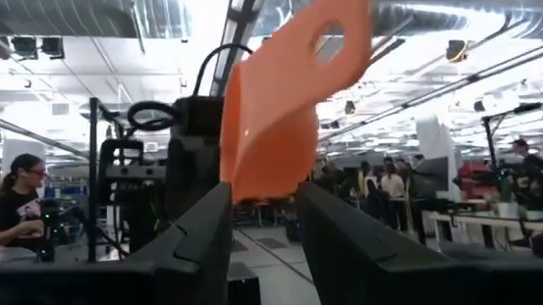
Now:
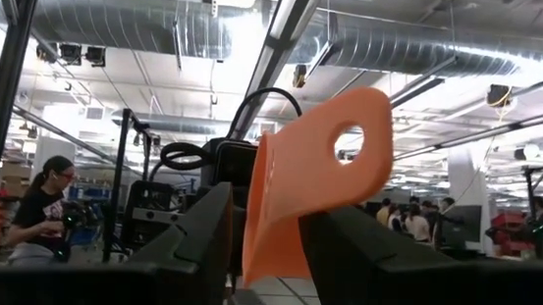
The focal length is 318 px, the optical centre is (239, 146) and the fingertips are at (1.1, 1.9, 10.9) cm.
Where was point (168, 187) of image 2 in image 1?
[139, 144]
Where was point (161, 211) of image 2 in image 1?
[135, 166]
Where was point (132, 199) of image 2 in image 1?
[102, 161]
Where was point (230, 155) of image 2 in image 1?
[198, 107]
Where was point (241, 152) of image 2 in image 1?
[208, 104]
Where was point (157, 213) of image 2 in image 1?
[131, 168]
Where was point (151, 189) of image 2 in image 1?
[122, 147]
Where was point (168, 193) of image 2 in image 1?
[140, 149]
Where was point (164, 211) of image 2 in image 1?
[138, 165]
